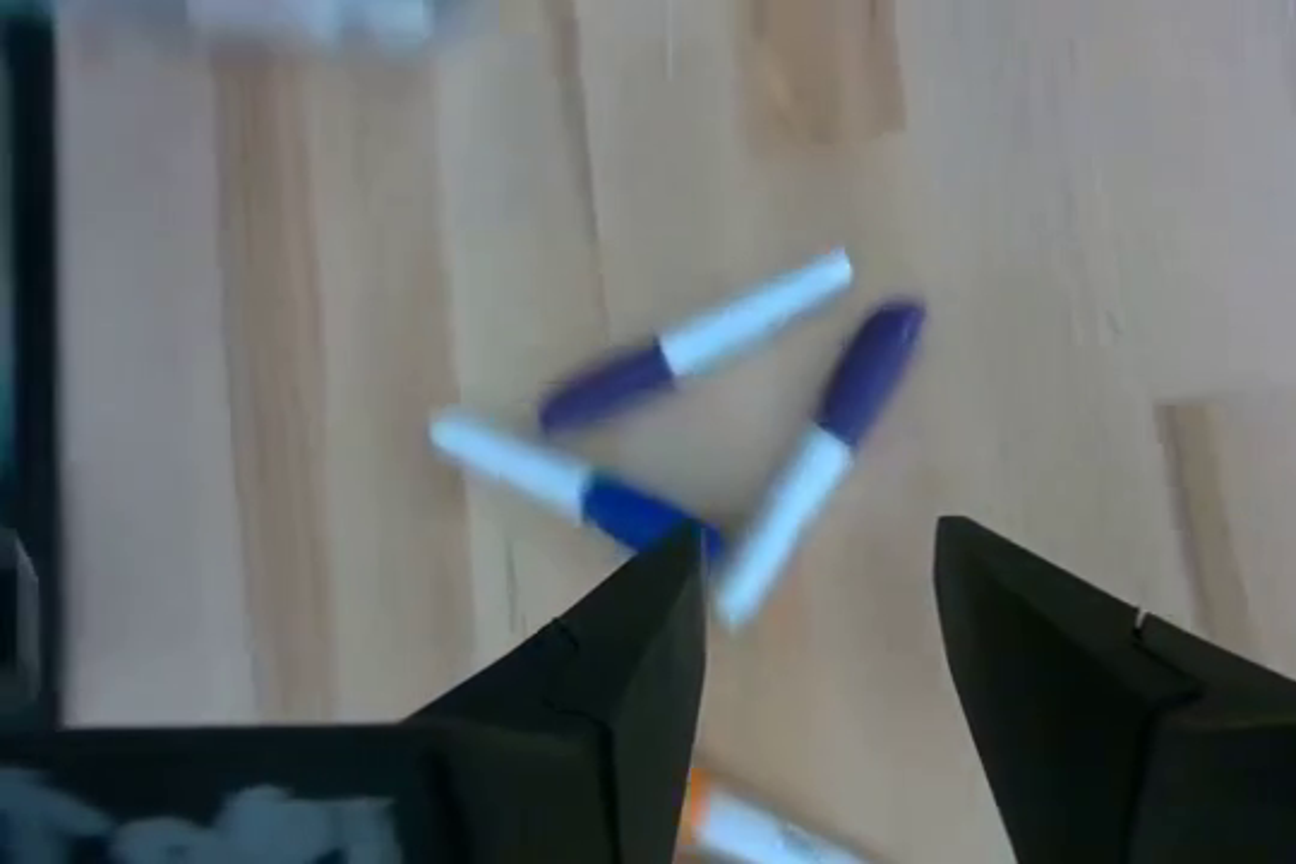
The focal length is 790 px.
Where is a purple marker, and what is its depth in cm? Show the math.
Position in the image: (872, 368)
Edge pixels: (727, 622), (909, 301)
Apparent span = √((909 - 727)² + (622 - 301)²) = 369 px
True span ≈ 9.0 cm
Distance from the camera = focal length × true span / apparent span = 790 × 9.0 / 369 = 19.3 cm
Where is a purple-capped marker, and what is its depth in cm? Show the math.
Position in the image: (637, 373)
Edge pixels: (540, 418), (851, 273)
Apparent span = √((851 - 540)² + (418 - 273)²) = 343 px
True span ≈ 8.9 cm
Distance from the camera = focal length × true span / apparent span = 790 × 8.9 / 343 = 20.5 cm
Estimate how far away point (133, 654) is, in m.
0.23
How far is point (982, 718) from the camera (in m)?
0.09
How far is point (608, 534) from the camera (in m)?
0.20
